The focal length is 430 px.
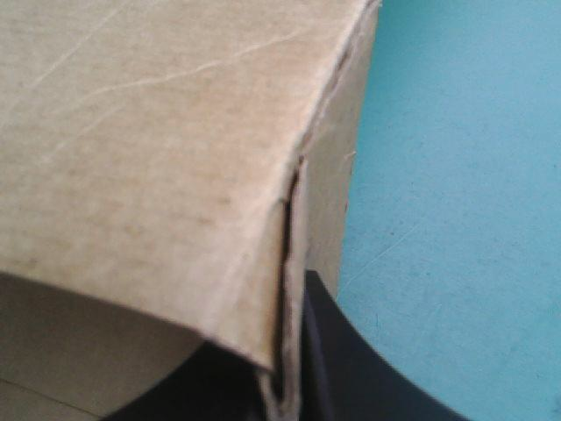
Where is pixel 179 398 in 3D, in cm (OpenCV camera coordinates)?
(-1.4, 3.0, 6.3)

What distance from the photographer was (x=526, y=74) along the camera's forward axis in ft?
0.979

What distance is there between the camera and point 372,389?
0.222 feet

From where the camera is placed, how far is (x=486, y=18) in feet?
1.064

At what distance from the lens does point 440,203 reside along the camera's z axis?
0.863 ft

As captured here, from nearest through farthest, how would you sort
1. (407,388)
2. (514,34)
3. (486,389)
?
1. (407,388)
2. (486,389)
3. (514,34)

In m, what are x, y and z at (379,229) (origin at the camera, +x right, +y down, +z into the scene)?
(0.060, 0.023, 0.258)

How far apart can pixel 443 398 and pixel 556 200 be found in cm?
13.4

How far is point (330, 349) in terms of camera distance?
0.081m

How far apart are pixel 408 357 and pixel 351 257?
0.196ft

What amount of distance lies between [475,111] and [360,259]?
0.425 feet

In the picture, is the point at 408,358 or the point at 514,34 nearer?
the point at 408,358

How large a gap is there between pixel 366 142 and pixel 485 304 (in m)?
0.118

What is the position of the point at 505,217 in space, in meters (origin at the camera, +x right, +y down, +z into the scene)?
(0.132, 0.016, 0.256)

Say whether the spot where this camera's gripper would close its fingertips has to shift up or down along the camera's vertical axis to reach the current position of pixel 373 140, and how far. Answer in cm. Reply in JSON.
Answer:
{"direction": "up", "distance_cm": 6.5}

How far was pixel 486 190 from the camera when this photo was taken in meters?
0.264

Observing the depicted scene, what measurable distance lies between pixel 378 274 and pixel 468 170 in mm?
90

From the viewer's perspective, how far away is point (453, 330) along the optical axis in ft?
0.757

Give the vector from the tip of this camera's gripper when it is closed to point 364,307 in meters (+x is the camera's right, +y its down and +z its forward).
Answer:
(0.045, 0.032, 0.117)

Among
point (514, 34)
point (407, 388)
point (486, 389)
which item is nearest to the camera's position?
point (407, 388)

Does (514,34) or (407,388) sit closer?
(407,388)

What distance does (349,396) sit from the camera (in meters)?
0.065

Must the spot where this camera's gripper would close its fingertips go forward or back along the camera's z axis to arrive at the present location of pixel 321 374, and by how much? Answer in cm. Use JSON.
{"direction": "back", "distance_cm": 5.0}

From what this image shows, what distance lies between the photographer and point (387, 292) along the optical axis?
0.793 feet

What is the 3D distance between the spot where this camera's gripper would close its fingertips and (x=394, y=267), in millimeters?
141

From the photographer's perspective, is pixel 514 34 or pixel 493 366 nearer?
pixel 493 366

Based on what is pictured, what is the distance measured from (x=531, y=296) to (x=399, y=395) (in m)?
0.208
